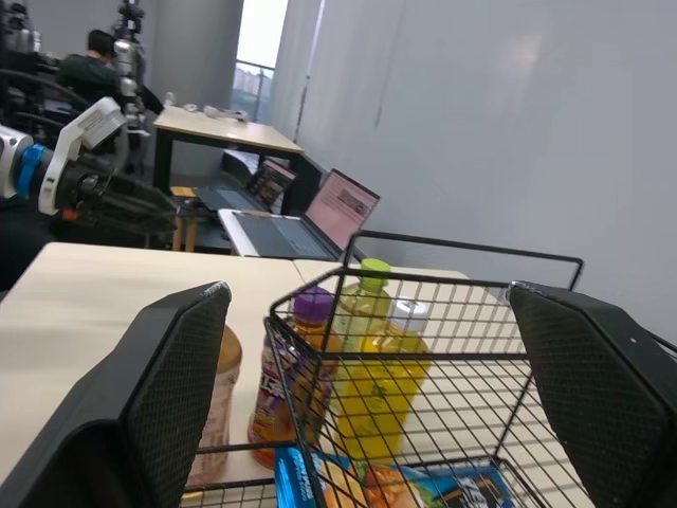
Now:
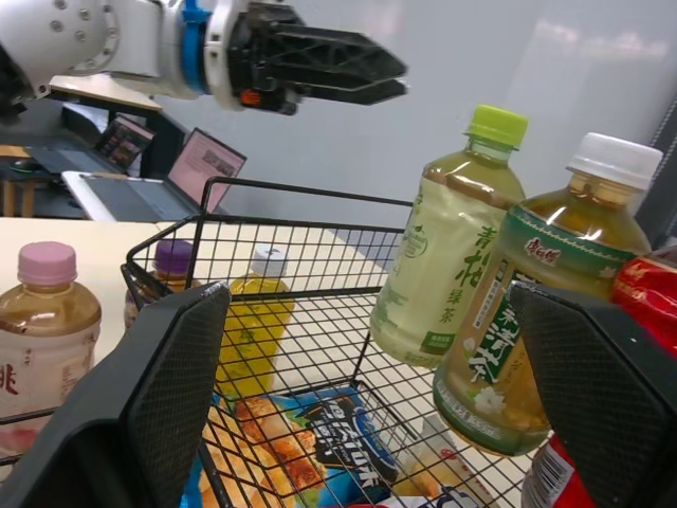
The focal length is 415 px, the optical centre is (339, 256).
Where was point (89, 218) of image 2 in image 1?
[236, 251]
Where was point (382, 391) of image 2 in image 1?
[528, 473]
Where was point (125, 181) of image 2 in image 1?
[268, 218]
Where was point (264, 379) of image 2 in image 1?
[392, 441]
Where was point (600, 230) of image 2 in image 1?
out of view
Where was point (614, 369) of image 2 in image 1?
on the gripper
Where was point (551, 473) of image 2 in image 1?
out of view
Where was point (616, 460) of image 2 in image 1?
on the gripper
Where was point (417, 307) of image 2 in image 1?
hidden
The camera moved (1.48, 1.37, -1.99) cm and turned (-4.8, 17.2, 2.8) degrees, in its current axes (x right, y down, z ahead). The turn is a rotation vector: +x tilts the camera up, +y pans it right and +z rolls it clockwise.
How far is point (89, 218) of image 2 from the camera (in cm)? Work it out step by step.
Match in image 1: (236, 251)
Lens distortion: small
Corrected for the turn = (236, 251) rotated by (4.8, -17.2, -2.8) degrees = (86, 222)
Disparity in y = 222 - 218 = 4 px, too small to triangulate
Depth by eye: about 96.9 cm
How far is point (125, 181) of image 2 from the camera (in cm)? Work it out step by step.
Match in image 1: (268, 218)
Lens distortion: small
Corrected for the turn = (268, 218) rotated by (4.8, -17.2, -2.8) degrees = (124, 184)
Disparity in y = 184 - 181 = 3 px, too small to triangulate
Depth by eye: about 124.1 cm
